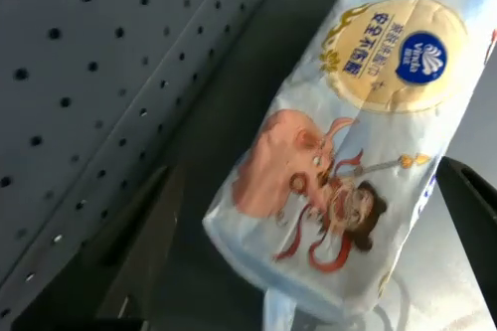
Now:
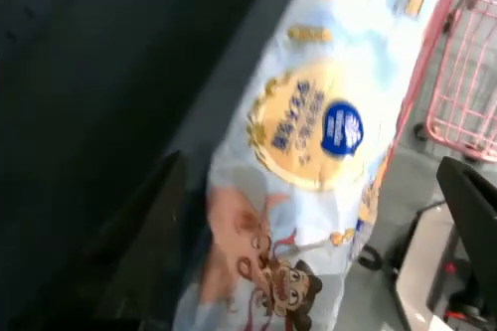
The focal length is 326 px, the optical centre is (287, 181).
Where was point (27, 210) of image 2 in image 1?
[177, 328]
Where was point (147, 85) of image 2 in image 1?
hidden
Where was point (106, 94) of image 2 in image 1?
hidden
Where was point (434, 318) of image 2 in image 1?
out of view
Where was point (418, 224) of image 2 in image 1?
out of view
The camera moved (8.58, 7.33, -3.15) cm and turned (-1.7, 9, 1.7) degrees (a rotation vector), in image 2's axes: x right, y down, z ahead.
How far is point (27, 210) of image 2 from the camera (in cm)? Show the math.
Match in image 1: (177, 328)
Lens distortion: small
With the camera's turn undone = (177, 328) rotated by (1.7, -9, -1.7) degrees = (123, 330)
Disparity in y = 330 - 210 = 120 px
Pixels from centre = 330 - 181 = 149 px
Depth = (focal length * move down - pixels from centre * move ahead) / disparity = (326 * 7.33 - 149 * (-3.15)) / 120 = (2389.58 - (-469.35)) / 120 = 2858.93 / 120 = 23.8 cm
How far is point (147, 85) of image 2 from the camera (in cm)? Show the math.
Match in image 1: hidden, so can't triangulate
Depth ≈ 26.4 cm
